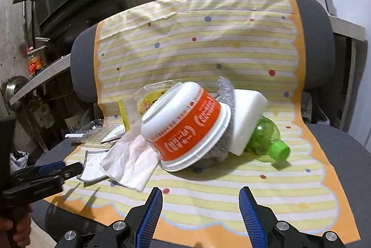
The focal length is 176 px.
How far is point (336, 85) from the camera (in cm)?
48.7
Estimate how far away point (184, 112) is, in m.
0.22
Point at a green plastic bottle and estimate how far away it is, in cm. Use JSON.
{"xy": [268, 139], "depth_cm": 27.0}
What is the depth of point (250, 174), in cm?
25.7
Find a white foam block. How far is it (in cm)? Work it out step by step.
Position in the image: (247, 122)
Endpoints: (246, 145), (251, 90)
Size in pixels = √((251 − 246)² + (145 − 90)²) = 55 px
Real size ≈ 8.6 cm
Distance = focal length × real size / size in pixels = 176 × 8.6 / 55 = 27.5 cm
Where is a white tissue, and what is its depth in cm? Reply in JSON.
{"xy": [130, 162], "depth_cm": 28.1}
